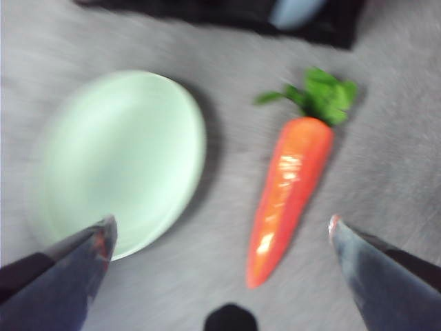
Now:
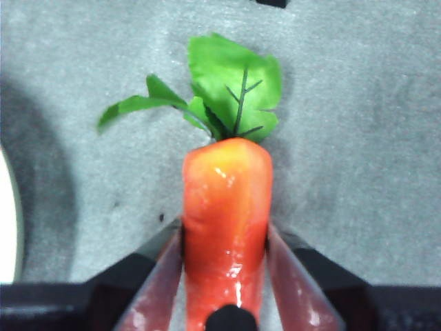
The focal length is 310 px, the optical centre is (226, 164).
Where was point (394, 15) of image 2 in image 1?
[418, 56]
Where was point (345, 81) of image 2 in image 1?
[381, 90]
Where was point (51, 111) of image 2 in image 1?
[213, 101]
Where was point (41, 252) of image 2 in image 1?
[201, 169]
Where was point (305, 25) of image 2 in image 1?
[361, 58]
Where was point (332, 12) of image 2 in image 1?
[379, 51]
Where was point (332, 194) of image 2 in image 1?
[363, 153]
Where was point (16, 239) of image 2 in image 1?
[196, 155]
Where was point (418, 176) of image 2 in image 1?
[419, 146]
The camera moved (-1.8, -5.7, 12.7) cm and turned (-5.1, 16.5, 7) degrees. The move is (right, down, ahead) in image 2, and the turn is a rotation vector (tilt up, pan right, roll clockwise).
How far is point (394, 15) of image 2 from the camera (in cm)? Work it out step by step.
Match in image 1: (418, 56)
Lens distortion: small
With the camera's turn undone = (418, 56) rotated by (5.1, -16.5, -7) degrees = (301, 23)
Parallax in x = 301 - 394 = -93 px
Pixels from centre = 301 - 226 = 75 px
Depth = (focal length * move right - pixels from centre * move ahead) / parallax = (310 * (-1.8) - 75 * 12.7) / (-93) = (-558 - 952.5) / (-93) = -1510.5 / (-93) = 16.2 cm
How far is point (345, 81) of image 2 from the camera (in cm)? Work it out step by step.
Match in image 1: (381, 90)
Lens distortion: small
With the camera's turn undone = (381, 90) rotated by (5.1, -16.5, -7) degrees = (273, 56)
Parallax in x = 273 - 345 = -72 px
Pixels from centre = 273 - 226 = 47 px
Depth = (focal length * move right - pixels from centre * move ahead) / parallax = (310 * (-1.8) - 47 * 12.7) / (-72) = (-558 - 596.9) / (-72) = -1154.9 / (-72) = 16.0 cm
